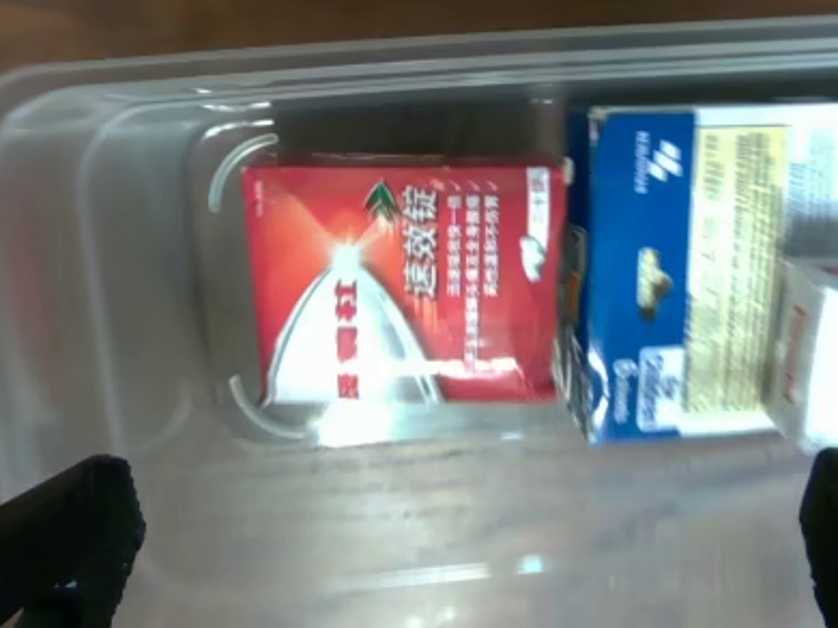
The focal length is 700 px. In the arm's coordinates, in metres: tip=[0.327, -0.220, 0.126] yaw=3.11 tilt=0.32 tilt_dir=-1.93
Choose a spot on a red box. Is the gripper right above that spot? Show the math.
Red box: at (402, 252)
Going straight down, the gripper lands at: (413, 310)
Error right in the picture ≈ -0.003 m
Error up in the picture ≈ 0.016 m
Picture right, in the arm's axes = (cos(yaw), sin(yaw)) = (cos(3.11), sin(3.11)) = (-1.000, 0.032)
Picture up, in the arm's axes = (-sin(yaw), cos(yaw)) = (-0.032, -1.000)
Move = error right × picture right + error up × picture up = -0.003 × (-1.000, 0.032) + 0.016 × (-0.032, -1.000) = (0.002, -0.016) m
New position = tip + move = (0.327, -0.220) + (0.002, -0.016) = (0.329, -0.236) m
Distance to move = √(0.002² + (-0.016)²) = 0.016 m
Lined up (within 0.02 m)? 0.016 < 0.02, so yes
